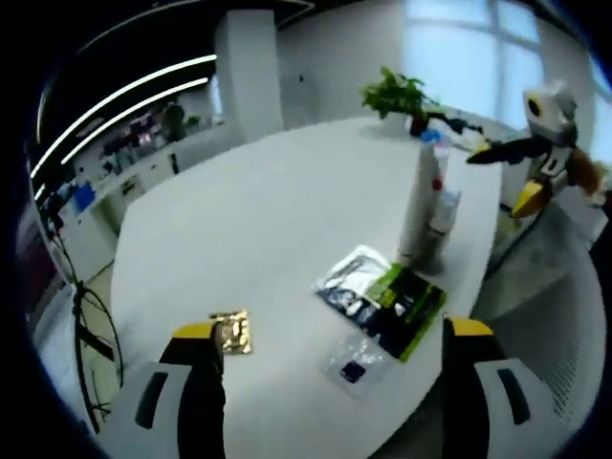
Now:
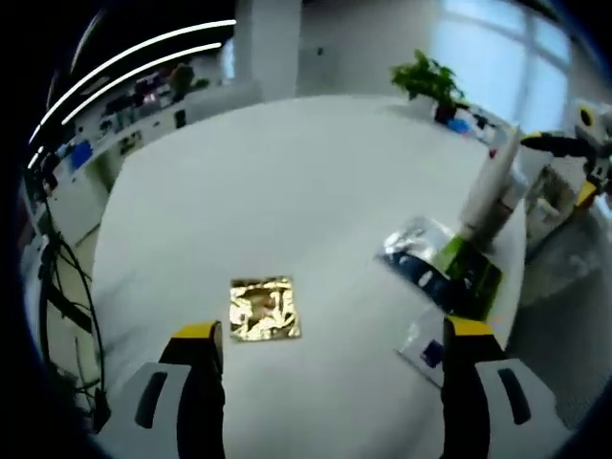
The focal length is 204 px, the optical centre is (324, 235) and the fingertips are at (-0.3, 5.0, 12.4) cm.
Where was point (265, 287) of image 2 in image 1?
[230, 318]
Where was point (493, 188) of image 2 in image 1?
[419, 215]
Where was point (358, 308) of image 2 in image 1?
[293, 334]
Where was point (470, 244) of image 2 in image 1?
[409, 270]
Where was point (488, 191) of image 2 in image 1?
[414, 219]
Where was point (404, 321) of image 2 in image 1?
[329, 346]
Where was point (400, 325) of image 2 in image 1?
[326, 349]
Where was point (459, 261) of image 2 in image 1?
[393, 288]
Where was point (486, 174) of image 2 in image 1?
[412, 201]
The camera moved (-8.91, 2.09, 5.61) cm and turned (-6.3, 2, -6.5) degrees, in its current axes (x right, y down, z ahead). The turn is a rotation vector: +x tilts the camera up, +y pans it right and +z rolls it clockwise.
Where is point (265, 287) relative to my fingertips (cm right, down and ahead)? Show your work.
Same point in image 1: (230, 318)
Lens distortion: too large to triangulate
Depth ≈ 18.7 cm
Right of the camera ≈ -5.8 cm
Down from the camera ≈ 5.0 cm
From the fingertips = (right, down, depth) - fingertips = (-5.8, 5.0, 18.7) - (-0.3, 5.0, 12.4) = (-5.5, 0.0, 6.3) cm
Between the fingers? no
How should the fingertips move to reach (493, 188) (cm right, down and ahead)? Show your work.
Same point in image 1: (419, 215)
Lens distortion: too large to triangulate
Depth ≈ 16.6 cm
Right of the camera ≈ 19.1 cm
Down from the camera ≈ -5.3 cm
From the fingertips = (right, down, depth) - fingertips = (19.1, -5.3, 16.6) - (-0.3, 5.0, 12.4) = (19.4, -10.3, 4.2) cm
Between the fingers? no
